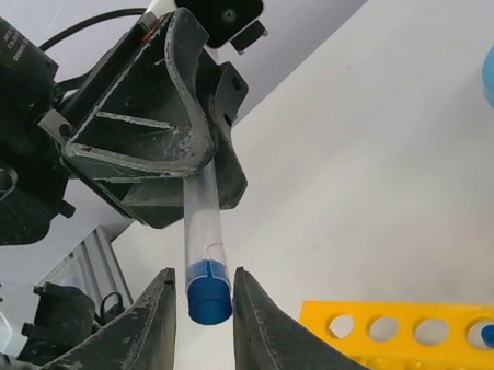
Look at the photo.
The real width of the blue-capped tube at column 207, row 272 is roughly 1 centimetre.
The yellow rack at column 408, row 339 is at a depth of 31 centimetres.
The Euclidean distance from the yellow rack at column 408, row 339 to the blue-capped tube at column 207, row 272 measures 23 centimetres.
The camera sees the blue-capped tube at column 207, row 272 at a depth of 14 centimetres.
